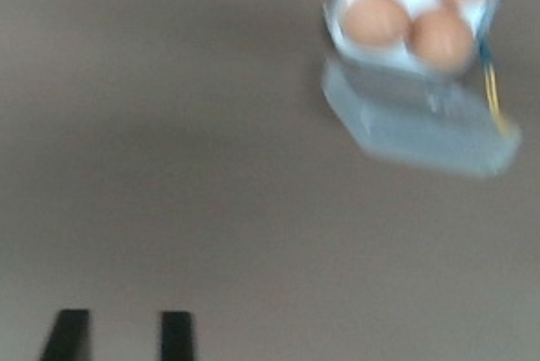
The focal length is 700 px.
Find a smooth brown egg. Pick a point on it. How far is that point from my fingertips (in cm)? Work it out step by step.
Where the fingertips would meet: at (122, 353), depth: about 16.4 cm
Smooth brown egg: at (441, 42), depth: about 45.3 cm
Ahead = object depth - fingertip depth = 45.3 - 16.4 = 28.9 cm
Right of the fingertips: about 18.8 cm
Down from the fingertips: about -9.1 cm
Distance = sqrt(ahead^2 + right^2 + down^2) = sqrt(28.9^2 + 18.8^2 + (-9.1)^2) = 35.7 cm
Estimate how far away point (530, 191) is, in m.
0.550
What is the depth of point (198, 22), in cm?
49.4
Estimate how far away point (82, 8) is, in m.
0.488
